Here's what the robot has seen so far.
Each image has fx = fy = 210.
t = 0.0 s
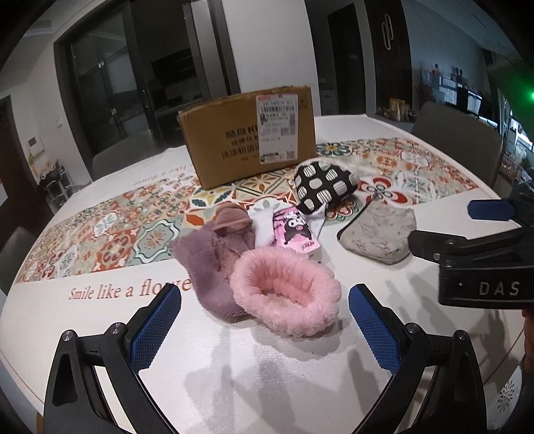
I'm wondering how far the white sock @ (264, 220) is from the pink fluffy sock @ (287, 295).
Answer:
That's roughly 9.0 cm.
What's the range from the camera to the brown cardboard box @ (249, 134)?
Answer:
It's about 31.8 cm away.
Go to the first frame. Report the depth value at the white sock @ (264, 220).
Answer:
About 21.8 cm.
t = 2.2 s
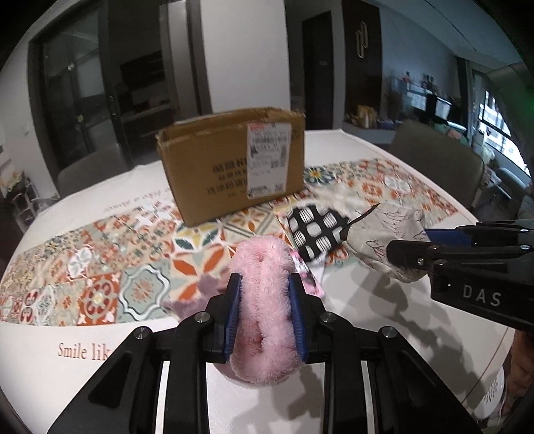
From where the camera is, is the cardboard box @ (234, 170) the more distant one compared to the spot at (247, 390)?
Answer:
Yes
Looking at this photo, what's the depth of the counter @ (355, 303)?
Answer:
That's 21.1 cm.
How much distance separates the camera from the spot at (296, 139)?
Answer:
About 31.3 cm.
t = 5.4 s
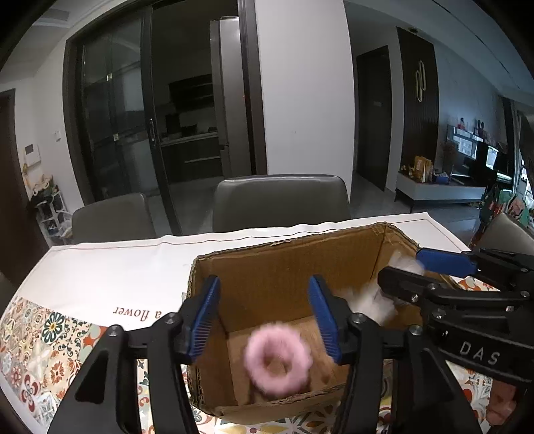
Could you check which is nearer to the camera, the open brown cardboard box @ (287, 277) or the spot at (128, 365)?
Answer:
The spot at (128, 365), by the look of it.
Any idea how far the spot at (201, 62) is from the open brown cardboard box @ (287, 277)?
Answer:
About 343.1 cm, straight-line.
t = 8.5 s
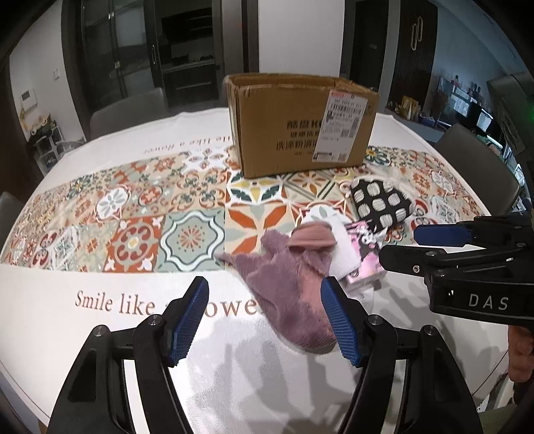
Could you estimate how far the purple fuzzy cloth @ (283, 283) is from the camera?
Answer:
16.7 cm or so.
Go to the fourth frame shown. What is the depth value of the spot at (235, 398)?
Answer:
Estimated at 13.5 cm.
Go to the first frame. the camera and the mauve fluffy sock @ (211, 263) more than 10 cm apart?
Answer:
Yes
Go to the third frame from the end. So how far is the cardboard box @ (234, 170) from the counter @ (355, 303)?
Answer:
Best guess: 24.9 cm.
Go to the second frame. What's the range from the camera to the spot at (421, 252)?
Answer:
Somewhere near 10.2 cm.
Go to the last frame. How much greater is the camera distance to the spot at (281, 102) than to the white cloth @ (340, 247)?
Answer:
Something like 3.3 cm.
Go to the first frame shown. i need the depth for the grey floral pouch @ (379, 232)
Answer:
Maybe 20.9 cm.
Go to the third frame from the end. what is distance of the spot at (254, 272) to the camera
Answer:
That's 10.8 cm.
